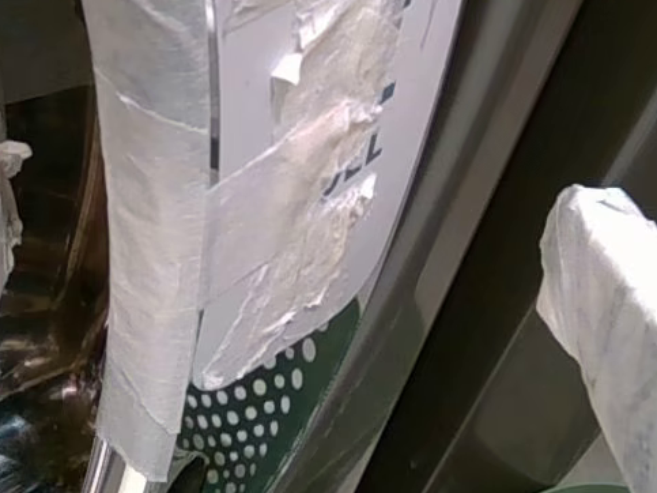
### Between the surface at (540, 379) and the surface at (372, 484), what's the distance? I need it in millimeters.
92 mm

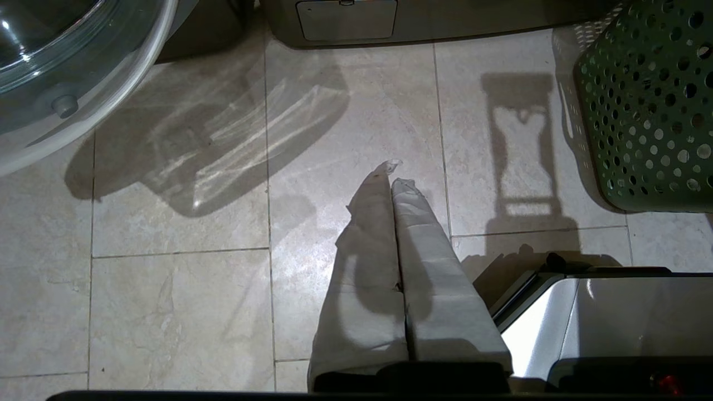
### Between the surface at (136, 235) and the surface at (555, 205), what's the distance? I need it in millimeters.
796 mm

